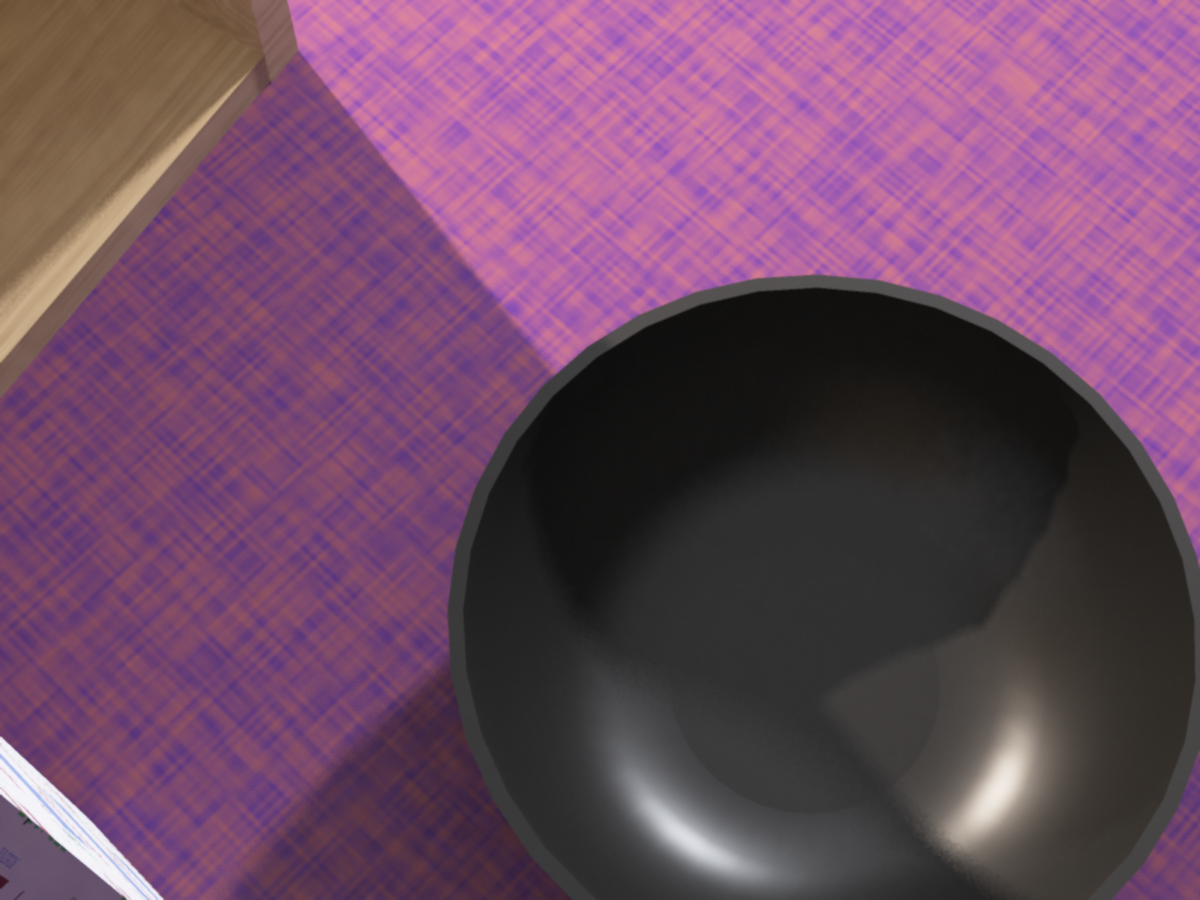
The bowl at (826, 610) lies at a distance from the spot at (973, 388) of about 0.06 m.
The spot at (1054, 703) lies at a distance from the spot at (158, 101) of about 0.25 m.
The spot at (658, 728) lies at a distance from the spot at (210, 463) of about 0.12 m.
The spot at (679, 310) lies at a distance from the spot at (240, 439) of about 0.11 m.
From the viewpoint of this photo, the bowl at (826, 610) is 0.43 m away.
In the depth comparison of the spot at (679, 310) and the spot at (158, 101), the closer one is the spot at (679, 310).
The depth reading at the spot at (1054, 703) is 0.41 m.
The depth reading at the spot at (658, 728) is 0.42 m.
